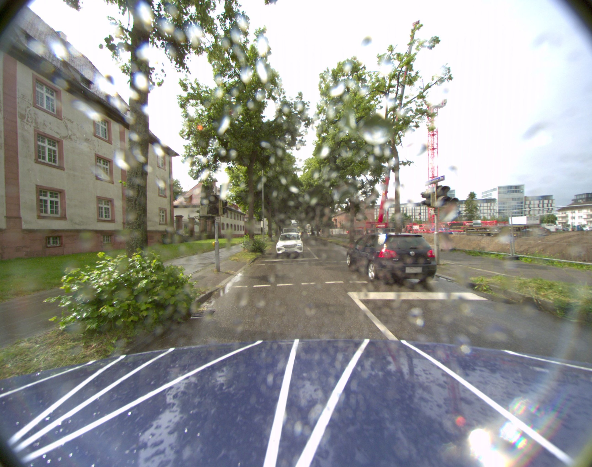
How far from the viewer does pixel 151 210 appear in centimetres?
2243

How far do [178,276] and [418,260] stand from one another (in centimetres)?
495

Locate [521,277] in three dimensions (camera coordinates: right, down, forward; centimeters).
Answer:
(665, 123, 617)

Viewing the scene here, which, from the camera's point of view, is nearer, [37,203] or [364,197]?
[37,203]

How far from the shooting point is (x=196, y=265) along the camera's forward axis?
976 cm

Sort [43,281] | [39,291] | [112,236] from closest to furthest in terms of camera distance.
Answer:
[39,291]
[43,281]
[112,236]

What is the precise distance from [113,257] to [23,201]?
20.4 ft

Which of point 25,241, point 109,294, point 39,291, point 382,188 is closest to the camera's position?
point 109,294

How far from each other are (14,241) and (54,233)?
78.5 inches

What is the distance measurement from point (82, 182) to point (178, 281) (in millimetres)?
18091

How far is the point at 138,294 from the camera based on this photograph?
3.04m

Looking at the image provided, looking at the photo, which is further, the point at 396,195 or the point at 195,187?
the point at 195,187

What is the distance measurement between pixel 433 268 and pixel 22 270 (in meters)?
14.3

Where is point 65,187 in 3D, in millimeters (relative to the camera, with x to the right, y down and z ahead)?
(-15500, -3270, 13929)

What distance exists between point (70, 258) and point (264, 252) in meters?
10.9

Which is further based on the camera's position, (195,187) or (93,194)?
(195,187)

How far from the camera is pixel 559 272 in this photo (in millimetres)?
6595

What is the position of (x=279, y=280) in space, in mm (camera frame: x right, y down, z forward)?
(-608, 1546, 7252)

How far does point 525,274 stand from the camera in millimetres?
6338

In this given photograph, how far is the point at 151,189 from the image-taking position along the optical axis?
22.4 meters

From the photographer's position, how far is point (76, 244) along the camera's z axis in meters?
14.5

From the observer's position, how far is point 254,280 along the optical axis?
7431 millimetres

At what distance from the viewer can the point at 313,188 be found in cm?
2974
